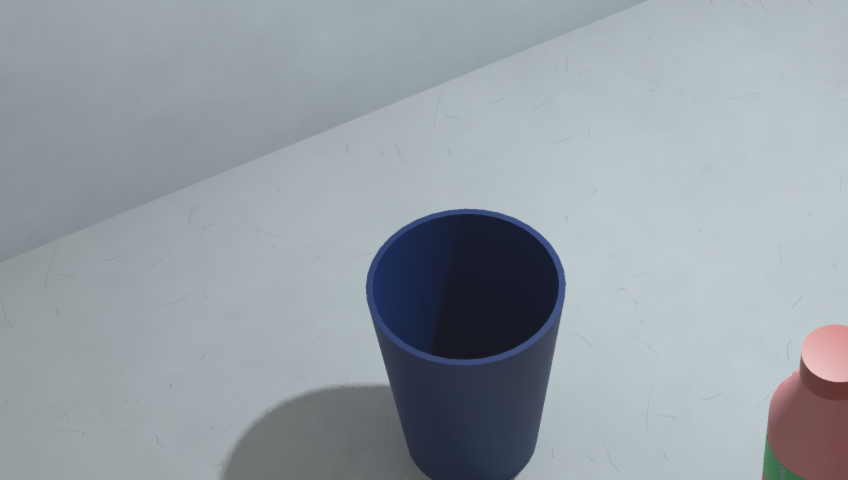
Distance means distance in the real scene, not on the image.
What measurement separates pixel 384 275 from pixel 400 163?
0.614 feet

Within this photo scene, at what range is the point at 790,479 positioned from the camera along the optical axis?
1.171 meters

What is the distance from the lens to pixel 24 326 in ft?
4.402

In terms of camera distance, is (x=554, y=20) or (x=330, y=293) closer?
(x=330, y=293)

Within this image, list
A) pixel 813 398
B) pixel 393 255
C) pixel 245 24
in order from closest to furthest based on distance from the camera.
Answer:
1. pixel 813 398
2. pixel 393 255
3. pixel 245 24

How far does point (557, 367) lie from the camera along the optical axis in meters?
1.314

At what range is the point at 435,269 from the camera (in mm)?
1248

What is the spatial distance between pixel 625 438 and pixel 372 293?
0.161 m

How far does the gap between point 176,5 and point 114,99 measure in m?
0.060

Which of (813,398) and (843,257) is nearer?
(813,398)

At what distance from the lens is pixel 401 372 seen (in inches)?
47.36

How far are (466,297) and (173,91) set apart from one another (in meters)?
0.190

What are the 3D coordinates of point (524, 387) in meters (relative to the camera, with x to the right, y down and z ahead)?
(0.044, 0.065, 1.207)

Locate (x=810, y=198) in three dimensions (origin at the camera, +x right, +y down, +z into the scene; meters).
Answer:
(0.195, -0.021, 1.375)

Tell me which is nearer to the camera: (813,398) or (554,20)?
(813,398)

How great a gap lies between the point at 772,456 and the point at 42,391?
363mm

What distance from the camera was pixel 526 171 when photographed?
4.572ft

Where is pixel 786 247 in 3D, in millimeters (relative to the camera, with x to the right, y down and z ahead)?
(180, 4, 1356)

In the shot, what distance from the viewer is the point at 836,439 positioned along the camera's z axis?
114.6 cm

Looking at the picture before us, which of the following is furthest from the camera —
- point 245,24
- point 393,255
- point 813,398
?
point 245,24

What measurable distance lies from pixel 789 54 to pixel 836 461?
0.346 meters

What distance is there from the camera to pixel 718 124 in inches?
55.48

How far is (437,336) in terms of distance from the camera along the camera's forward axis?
127.7 centimetres
